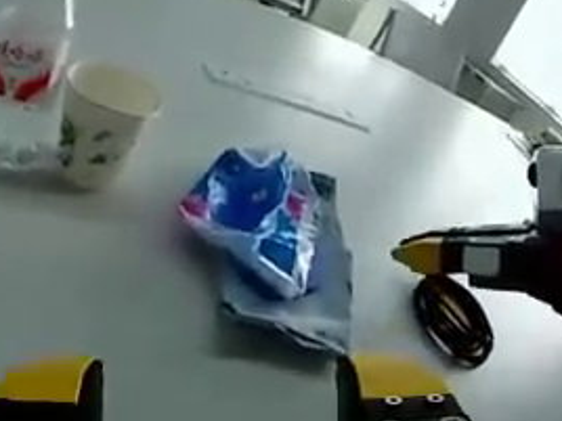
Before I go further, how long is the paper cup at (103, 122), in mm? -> approximately 92 mm
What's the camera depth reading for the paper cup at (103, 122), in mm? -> approximately 284 mm
